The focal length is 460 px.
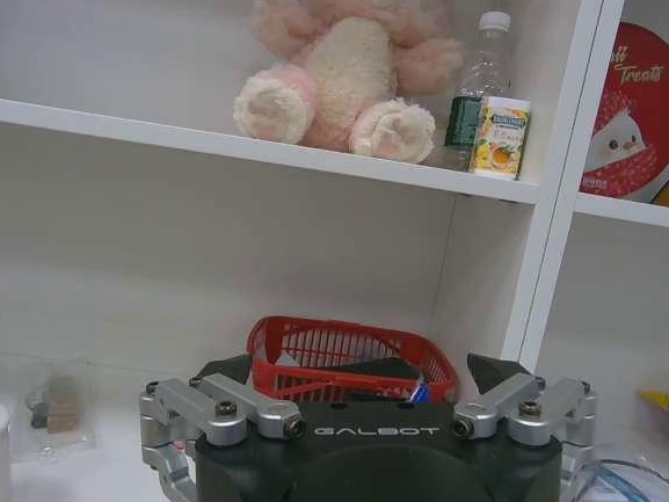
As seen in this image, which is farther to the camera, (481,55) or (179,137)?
(481,55)

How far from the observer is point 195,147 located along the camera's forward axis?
1.289 feet

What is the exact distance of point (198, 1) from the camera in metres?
0.60

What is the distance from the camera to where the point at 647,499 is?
1.656 ft

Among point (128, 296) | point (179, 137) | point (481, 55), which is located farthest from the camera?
point (128, 296)

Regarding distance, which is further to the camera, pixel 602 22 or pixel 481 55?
pixel 481 55

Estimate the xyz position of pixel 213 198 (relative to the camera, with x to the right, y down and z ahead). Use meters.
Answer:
(-0.170, -0.073, 0.641)

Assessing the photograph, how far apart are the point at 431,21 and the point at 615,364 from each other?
1.937 feet

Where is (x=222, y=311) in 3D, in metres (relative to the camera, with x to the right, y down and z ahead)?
(-0.166, 0.089, 0.669)

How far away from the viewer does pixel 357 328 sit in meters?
0.67

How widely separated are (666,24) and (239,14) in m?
0.59

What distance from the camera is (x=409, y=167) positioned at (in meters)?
0.40

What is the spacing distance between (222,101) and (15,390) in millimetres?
461

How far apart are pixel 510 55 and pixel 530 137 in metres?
0.14

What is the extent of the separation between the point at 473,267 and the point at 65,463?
495 mm

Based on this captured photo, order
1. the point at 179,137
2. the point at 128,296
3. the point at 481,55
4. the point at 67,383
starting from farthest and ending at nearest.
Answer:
the point at 128,296
the point at 67,383
the point at 481,55
the point at 179,137

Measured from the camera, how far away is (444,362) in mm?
583

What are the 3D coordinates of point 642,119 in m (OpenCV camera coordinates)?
(0.391, -0.167, 0.570)

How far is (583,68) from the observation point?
1.307 ft

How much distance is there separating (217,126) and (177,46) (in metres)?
0.11

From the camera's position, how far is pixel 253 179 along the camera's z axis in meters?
0.64

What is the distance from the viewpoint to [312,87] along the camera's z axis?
1.508ft
